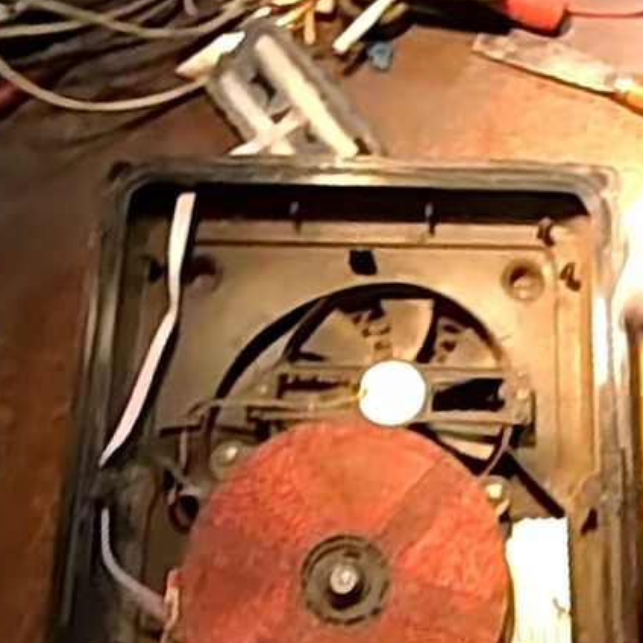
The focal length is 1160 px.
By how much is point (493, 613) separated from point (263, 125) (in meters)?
0.29

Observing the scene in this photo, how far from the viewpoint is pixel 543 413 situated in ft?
1.87

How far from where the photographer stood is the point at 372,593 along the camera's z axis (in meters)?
0.53

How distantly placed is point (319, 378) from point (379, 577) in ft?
0.34

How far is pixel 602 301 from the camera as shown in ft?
1.88

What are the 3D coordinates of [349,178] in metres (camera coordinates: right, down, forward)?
(0.014, -0.071, 0.581)

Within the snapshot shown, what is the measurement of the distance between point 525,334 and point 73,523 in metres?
0.24

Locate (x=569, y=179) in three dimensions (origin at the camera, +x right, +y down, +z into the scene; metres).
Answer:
(0.124, -0.071, 0.571)

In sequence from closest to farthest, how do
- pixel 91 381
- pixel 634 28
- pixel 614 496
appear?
pixel 614 496
pixel 91 381
pixel 634 28

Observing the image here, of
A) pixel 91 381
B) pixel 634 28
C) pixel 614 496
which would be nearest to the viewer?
pixel 614 496

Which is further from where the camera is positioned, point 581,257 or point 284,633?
point 581,257

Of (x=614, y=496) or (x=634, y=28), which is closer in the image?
(x=614, y=496)

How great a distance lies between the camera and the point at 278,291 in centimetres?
60.8

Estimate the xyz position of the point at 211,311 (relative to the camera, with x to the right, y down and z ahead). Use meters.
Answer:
(-0.056, -0.005, 0.611)

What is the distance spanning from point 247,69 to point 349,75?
0.06 metres

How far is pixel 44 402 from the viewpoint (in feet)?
2.02

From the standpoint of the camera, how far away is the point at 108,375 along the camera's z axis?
584 mm

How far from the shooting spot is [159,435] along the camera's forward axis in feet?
1.92

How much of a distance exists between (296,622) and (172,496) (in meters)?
0.09

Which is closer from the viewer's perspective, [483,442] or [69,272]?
[483,442]

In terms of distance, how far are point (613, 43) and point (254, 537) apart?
0.34m

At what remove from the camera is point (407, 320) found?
592mm

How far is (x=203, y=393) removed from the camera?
1.953 feet
